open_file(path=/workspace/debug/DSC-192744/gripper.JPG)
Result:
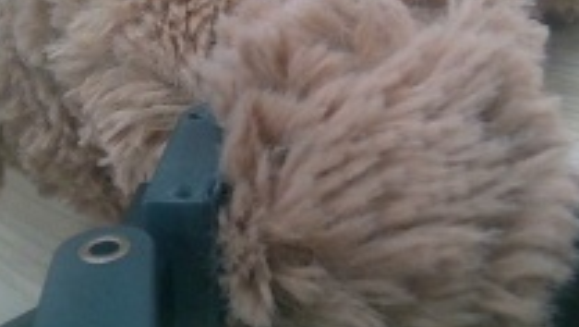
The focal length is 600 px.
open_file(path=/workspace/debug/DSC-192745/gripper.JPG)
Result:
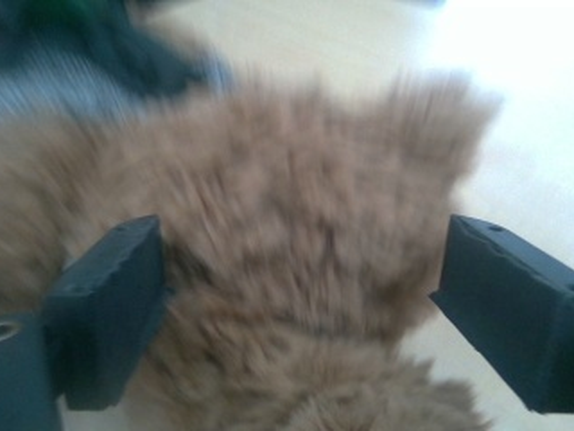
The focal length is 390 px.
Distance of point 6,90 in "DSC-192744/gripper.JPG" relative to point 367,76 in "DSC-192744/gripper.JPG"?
Roughly 3.3 inches
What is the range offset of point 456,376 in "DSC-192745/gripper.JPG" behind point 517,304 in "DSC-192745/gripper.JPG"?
Roughly 4.4 inches
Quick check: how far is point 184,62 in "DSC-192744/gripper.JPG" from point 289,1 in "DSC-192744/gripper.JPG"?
Roughly 0.8 inches
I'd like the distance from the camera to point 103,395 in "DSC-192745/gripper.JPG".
Roughly 2.6 inches
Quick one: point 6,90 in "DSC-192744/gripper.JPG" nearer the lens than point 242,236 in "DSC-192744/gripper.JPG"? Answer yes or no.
No
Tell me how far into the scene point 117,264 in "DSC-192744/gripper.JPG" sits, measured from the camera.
Roughly 2.6 inches
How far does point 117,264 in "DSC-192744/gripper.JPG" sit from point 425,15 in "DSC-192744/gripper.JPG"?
Roughly 2.0 inches
